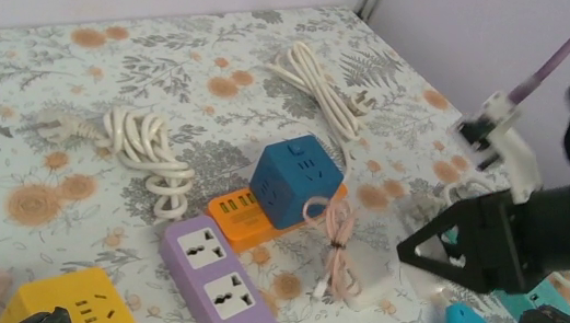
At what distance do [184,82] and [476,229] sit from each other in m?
0.408

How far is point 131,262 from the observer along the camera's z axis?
0.417 metres

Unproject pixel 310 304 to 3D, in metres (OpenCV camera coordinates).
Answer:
(0.024, 0.135, 0.447)

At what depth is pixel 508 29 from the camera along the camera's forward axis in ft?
2.437

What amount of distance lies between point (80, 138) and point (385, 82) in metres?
0.477

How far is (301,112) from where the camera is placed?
641 millimetres

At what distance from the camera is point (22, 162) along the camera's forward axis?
44.7cm

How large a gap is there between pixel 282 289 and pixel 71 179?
0.749 feet

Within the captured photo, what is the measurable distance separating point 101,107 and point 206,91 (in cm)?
13.4

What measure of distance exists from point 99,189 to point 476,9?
0.649 meters

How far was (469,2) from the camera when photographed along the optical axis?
2.559ft

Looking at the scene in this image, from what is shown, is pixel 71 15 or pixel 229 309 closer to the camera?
pixel 229 309

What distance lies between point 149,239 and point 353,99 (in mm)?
342

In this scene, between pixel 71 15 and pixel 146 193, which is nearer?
pixel 146 193

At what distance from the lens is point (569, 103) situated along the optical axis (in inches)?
10.75

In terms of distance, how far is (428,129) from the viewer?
0.714 m

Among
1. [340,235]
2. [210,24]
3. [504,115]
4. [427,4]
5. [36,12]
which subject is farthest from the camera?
[427,4]

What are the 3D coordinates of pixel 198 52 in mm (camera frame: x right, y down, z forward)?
(-120, -151, 657)

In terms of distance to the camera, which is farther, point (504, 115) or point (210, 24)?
point (210, 24)

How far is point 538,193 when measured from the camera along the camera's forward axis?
1.044 ft

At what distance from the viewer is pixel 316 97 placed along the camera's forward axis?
650 mm

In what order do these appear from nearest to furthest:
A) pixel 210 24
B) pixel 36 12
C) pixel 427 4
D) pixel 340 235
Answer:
pixel 340 235, pixel 36 12, pixel 210 24, pixel 427 4

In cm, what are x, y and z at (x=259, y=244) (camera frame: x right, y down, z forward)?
(-2.5, 8.2, 46.9)
